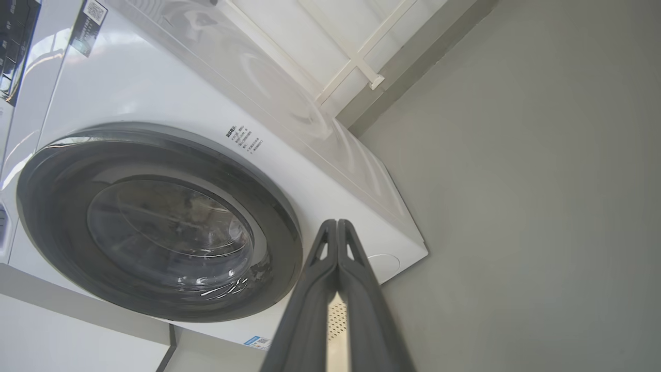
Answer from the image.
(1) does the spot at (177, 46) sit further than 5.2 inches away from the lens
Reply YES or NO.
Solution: YES
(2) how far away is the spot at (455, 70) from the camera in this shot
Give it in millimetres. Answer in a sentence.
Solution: In this image, the depth of the spot at (455, 70) is roughly 873 millimetres.
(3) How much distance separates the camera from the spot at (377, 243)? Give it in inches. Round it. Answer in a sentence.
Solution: From the lens, the spot at (377, 243) is about 20 inches away.
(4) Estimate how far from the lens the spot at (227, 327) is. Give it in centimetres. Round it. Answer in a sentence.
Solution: Seen from the camera, the spot at (227, 327) lies at a depth of 63 centimetres.
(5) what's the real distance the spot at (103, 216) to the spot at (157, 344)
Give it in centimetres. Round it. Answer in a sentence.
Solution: The actual distance between the spot at (103, 216) and the spot at (157, 344) is close to 141 centimetres.
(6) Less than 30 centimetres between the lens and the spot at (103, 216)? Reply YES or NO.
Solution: NO
